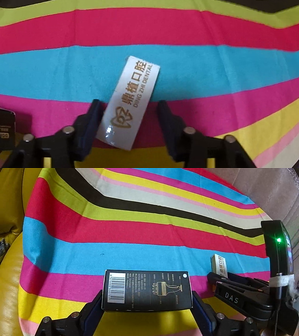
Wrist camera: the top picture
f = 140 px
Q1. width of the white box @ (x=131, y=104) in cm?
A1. I'd estimate 3.0 cm.

